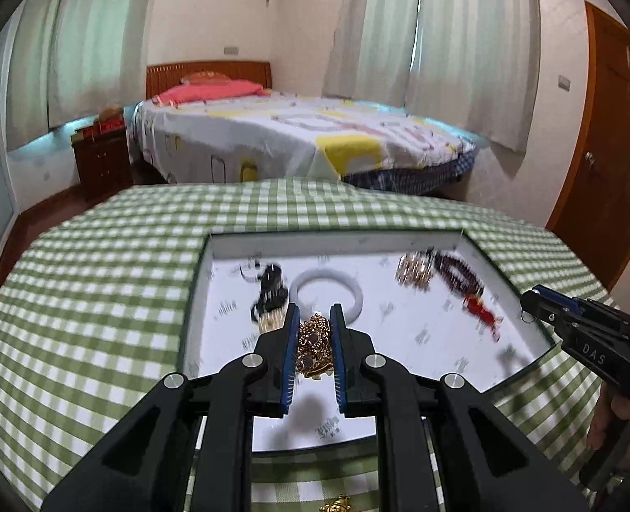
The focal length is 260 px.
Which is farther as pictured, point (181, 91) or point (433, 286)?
point (181, 91)

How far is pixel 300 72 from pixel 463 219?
2414 mm

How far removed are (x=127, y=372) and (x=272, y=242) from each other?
0.644ft

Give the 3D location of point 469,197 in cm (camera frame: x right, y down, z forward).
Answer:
(107.9, -40.5, 152.3)

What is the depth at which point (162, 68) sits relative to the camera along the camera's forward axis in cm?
145.9

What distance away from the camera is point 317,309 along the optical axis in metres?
0.231

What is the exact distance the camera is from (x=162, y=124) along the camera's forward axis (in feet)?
3.441

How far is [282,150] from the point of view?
537 millimetres

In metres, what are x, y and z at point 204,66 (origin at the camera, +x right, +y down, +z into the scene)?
(-1.039, -1.759, 1.737)

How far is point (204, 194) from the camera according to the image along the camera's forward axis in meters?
0.382

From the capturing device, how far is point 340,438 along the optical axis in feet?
0.458

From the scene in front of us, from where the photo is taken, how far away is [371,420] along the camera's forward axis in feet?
0.494

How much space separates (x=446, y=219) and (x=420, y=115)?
1.496 meters

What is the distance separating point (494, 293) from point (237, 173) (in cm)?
67.3

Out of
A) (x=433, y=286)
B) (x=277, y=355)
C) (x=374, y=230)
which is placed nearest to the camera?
(x=277, y=355)

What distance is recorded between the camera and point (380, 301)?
0.246 meters

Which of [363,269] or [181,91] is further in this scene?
[181,91]

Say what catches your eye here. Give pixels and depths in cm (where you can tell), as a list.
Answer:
- tray (398, 236): 30.1 cm
- white bangle (330, 290)
- small gold-and-red charm (340, 509)
